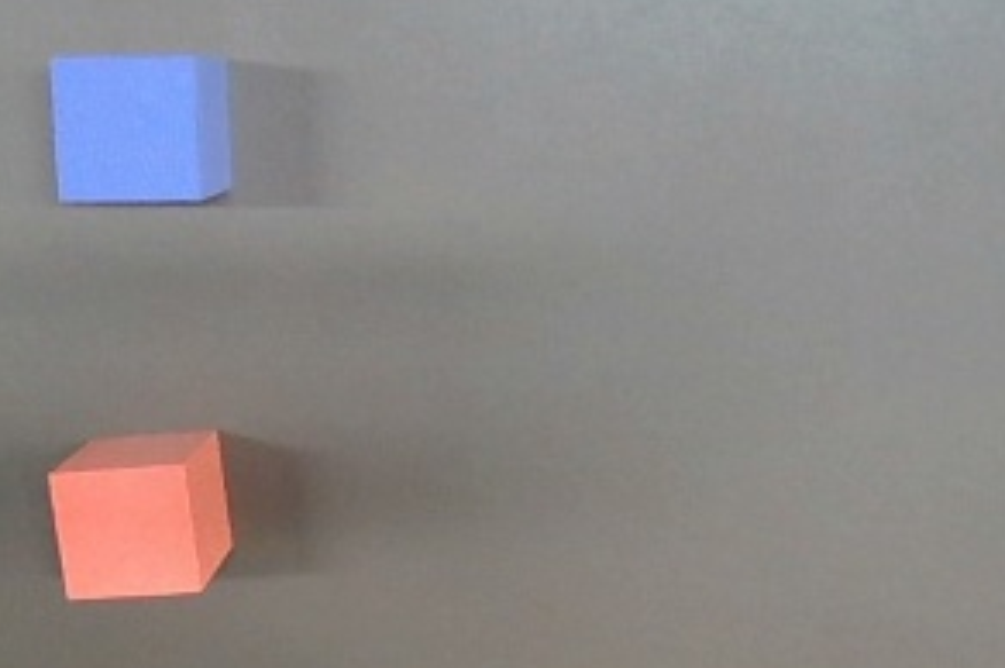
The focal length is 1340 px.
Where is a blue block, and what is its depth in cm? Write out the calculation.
Pixel: (142, 122)
Edges: (141, 56), (141, 201)
Span in pixels = 201 - 56 = 145 px
Physical span ~ 6.0 cm
Distance from the camera = focal length * physical span / span in pixels = 1340 * 6.0 / 145 = 55.4 cm
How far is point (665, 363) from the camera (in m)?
0.64
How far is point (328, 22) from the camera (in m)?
0.61
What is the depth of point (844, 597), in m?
0.67
